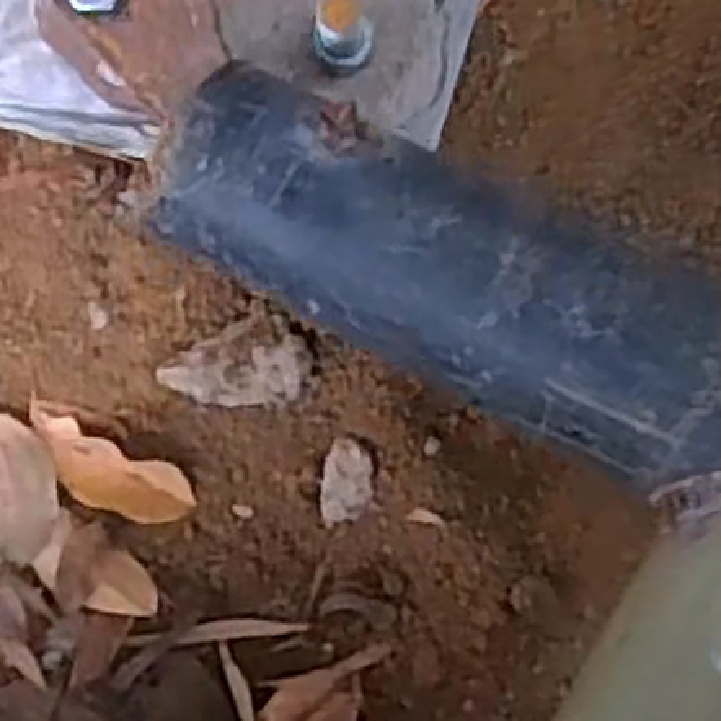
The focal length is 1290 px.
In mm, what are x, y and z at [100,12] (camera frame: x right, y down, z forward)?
(-101, -136, 495)

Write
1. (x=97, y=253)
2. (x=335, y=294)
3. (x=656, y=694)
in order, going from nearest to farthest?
(x=656, y=694) < (x=335, y=294) < (x=97, y=253)

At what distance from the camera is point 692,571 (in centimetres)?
38.0

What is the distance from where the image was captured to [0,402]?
23.01 inches

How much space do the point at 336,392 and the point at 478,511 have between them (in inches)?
3.20

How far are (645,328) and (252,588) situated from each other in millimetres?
268

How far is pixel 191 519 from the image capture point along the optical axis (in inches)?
23.39

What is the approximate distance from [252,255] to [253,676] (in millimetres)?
232

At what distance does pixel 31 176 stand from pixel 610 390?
0.29 meters

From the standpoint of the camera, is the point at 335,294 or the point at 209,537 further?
the point at 209,537

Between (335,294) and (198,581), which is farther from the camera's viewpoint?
(198,581)

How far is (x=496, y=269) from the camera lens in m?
0.40

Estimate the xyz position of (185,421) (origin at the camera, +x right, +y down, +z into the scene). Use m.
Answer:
(-0.079, 0.027, 0.589)

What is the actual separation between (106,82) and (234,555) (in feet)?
0.75

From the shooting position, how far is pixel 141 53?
1.586 feet

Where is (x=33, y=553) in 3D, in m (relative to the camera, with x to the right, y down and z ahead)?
(-0.145, 0.085, 0.582)

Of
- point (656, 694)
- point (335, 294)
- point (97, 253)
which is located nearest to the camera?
point (656, 694)

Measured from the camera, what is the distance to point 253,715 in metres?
0.58

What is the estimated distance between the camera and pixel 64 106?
0.52 meters

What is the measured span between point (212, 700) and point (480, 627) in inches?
4.76

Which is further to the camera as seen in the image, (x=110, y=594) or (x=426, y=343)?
(x=110, y=594)

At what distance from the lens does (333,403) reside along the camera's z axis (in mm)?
579

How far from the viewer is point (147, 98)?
1.564 ft
